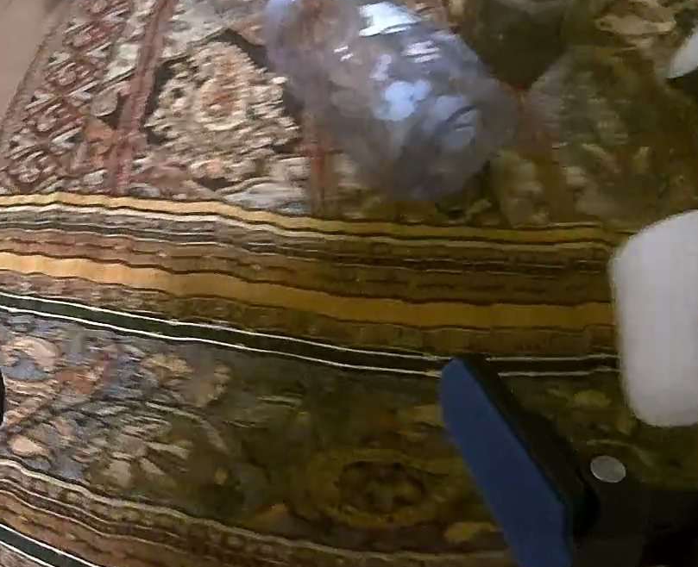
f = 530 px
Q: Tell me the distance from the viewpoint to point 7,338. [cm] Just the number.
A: 20.1
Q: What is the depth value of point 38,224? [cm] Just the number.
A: 23.0
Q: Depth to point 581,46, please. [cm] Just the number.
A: 29.9
